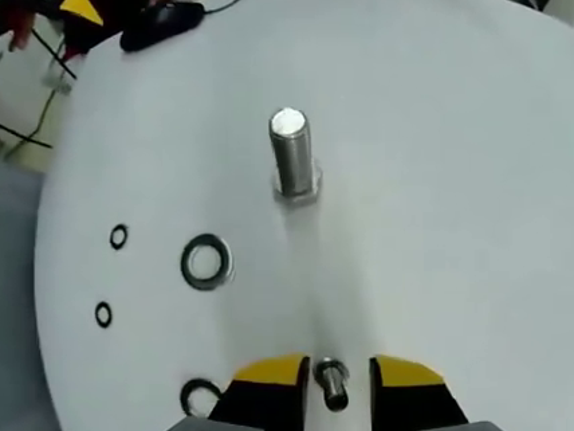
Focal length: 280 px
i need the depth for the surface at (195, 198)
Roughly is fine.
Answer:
~187 millimetres
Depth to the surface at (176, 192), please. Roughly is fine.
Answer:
~190 millimetres
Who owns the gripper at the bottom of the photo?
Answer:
The photo doesn't show who owns it, so I can't tell.
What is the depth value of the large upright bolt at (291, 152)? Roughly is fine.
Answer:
~130 millimetres
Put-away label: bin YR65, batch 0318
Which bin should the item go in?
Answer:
Bin YR65
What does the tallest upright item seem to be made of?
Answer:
Shiny silver metal
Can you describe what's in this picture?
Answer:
A gripper with black and yellow fingers is around a small bolt on a white surface, with a larger bolt standing further away and several ring-shaped washers to the left.
